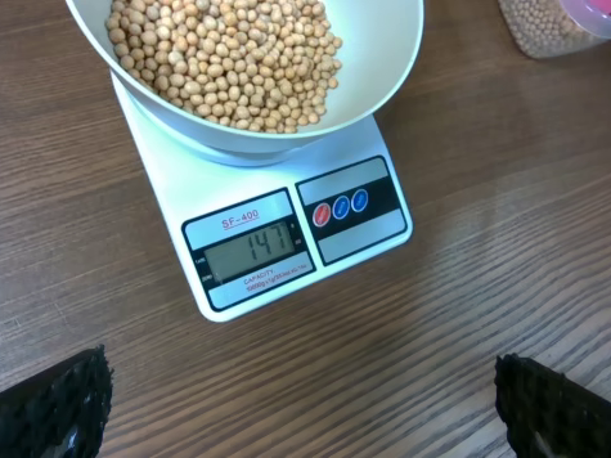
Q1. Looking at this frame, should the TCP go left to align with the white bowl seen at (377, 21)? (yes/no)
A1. no

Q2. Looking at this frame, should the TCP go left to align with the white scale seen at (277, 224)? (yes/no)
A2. yes

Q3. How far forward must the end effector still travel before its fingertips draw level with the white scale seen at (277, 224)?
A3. 0.162 meters

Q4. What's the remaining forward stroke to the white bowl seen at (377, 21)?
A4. 0.196 meters

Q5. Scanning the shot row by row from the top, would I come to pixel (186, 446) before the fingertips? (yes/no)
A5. no

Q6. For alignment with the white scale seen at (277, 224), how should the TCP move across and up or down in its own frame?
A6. 0.022 meters left / 0.040 meters down

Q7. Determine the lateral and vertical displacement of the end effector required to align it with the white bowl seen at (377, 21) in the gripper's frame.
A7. 0.037 meters right / 0.074 meters up

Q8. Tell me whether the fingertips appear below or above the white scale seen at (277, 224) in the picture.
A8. below

